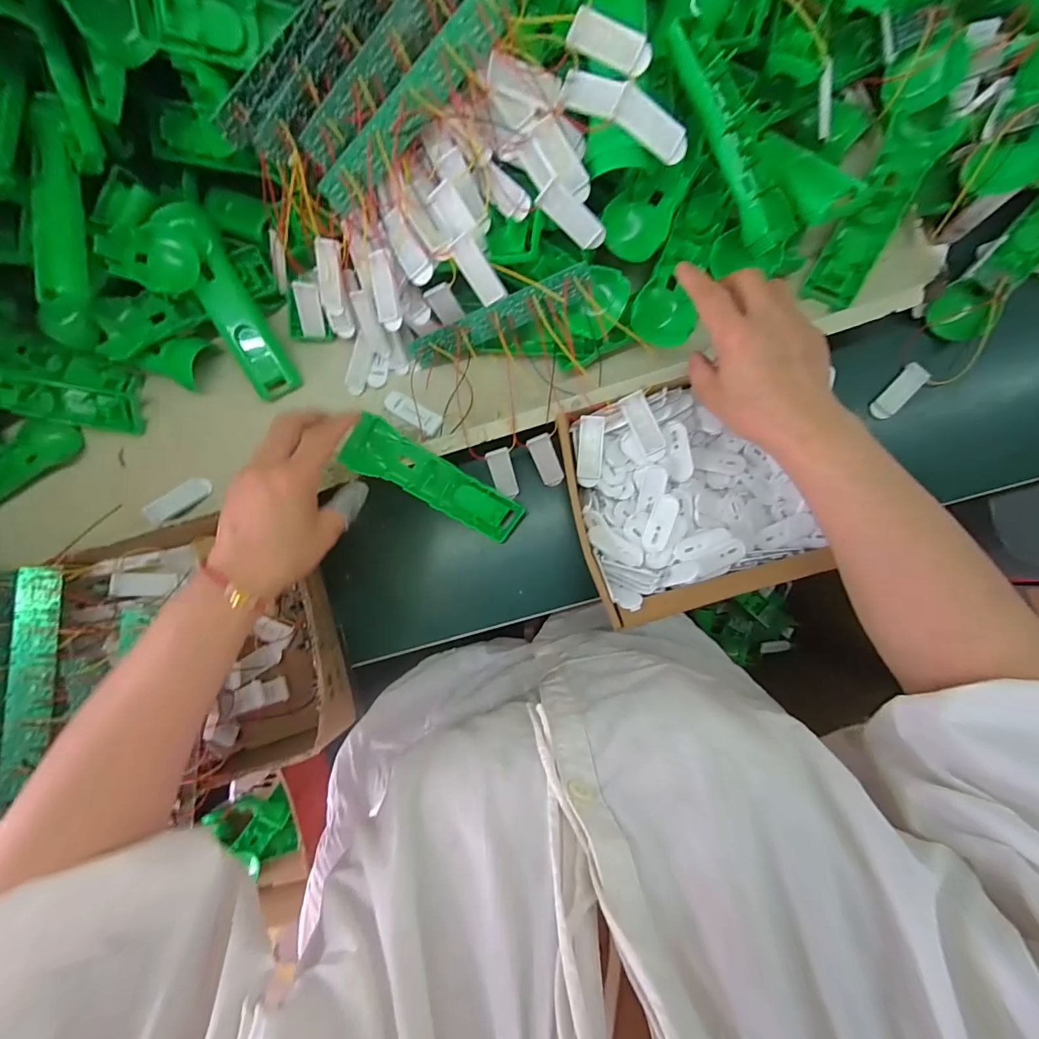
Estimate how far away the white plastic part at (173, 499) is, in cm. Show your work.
Endpoints: (147, 522), (210, 482)
Physical size ≈ 7.2 cm
Apparent size = √((210 − 147)² + (522 − 482)²) = 75 px
Focal length ≈ 450 px
Depth = focal length × physical size / apparent size = 450 × 7.2 / 75 = 43.2 cm
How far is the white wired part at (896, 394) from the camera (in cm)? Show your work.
Endpoints: (873, 417), (923, 367)
Physical size ≈ 6.6 cm
Apparent size = √((923 − 873)² + (417 − 367)²) = 71 px
Depth = focal length × physical size / apparent size = 450 × 6.6 / 71 = 41.8 cm
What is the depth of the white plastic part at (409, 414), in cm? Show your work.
Endpoints: (385, 398), (440, 431)
Physical size ≈ 6.1 cm
Apparent size = √((440 − 385)² + (431 − 398)²) = 64 px
Depth = focal length × physical size / apparent size = 450 × 6.1 / 64 = 42.9 cm
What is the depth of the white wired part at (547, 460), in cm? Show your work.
Endpoints: (536, 435), (555, 486)
Physical size ≈ 5.1 cm
Apparent size = √((555 − 536)² + (486 − 435)²) = 54 px
Depth = focal length × physical size / apparent size = 450 × 5.1 / 54 = 42.5 cm
